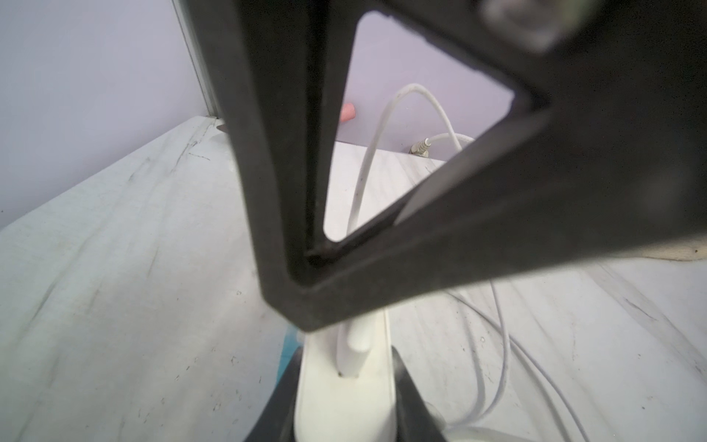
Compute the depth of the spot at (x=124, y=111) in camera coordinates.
approximately 13.2 inches
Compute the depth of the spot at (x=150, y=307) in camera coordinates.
approximately 7.2 inches
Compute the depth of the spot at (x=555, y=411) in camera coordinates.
approximately 5.9 inches
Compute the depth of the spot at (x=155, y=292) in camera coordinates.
approximately 7.5 inches
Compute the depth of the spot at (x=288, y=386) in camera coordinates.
approximately 2.8 inches
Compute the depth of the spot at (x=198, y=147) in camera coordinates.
approximately 12.6 inches
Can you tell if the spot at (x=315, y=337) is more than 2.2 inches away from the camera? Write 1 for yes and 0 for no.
1
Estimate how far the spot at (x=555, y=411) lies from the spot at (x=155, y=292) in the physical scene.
approximately 11.1 inches
